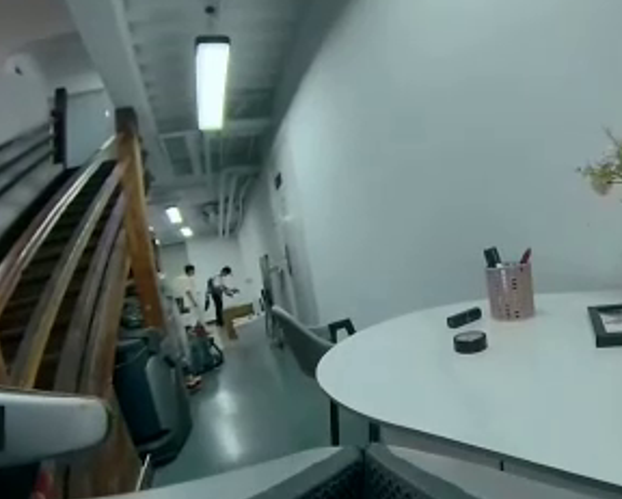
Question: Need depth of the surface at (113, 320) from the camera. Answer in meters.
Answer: 1.81 meters

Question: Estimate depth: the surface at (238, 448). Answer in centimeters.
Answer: 181 centimeters

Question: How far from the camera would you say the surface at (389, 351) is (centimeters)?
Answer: 53 centimeters

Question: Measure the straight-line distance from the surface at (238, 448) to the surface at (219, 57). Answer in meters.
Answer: 2.54 meters

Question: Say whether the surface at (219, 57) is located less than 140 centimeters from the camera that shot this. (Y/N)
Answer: N

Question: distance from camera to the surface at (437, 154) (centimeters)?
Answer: 110 centimeters

